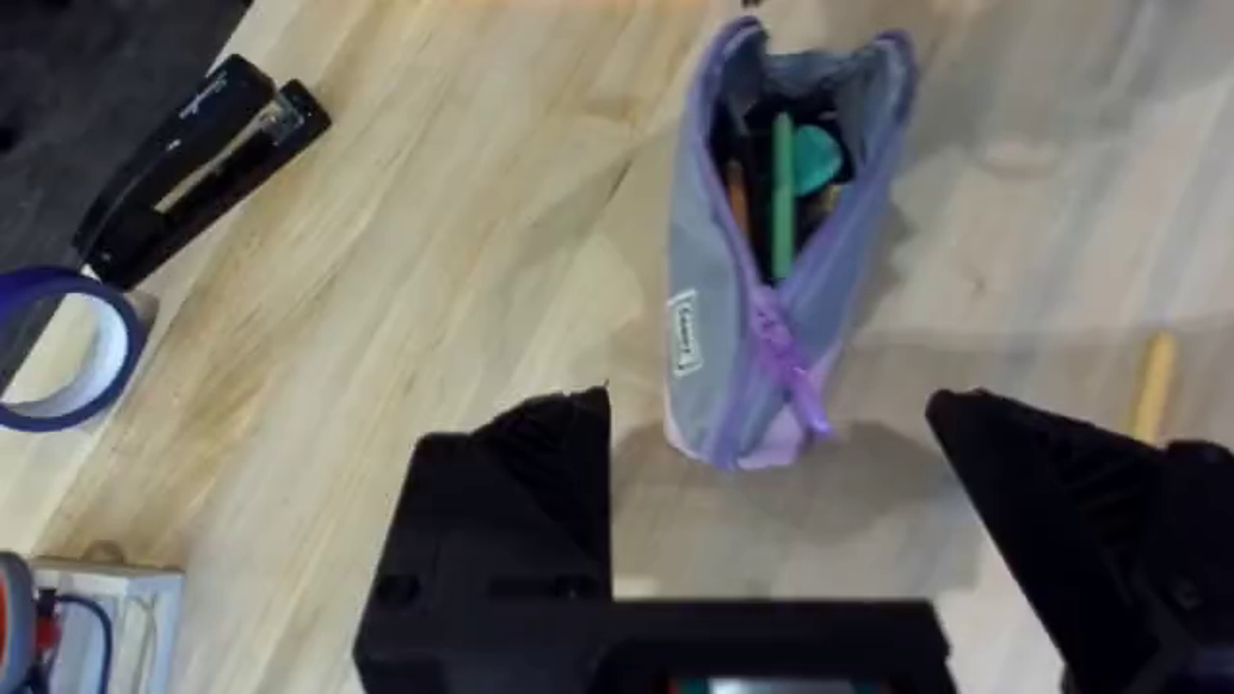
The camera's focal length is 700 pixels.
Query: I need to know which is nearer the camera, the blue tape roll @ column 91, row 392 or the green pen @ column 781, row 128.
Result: The green pen
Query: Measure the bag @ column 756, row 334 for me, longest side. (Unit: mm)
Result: Roughly 224 mm
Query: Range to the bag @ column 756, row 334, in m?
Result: Roughly 0.299 m
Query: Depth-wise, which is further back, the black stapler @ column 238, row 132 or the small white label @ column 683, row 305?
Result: The black stapler
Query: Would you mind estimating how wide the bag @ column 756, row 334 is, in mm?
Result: Roughly 95 mm
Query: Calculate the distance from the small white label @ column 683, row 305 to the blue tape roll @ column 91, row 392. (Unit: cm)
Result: Roughly 38.0 cm
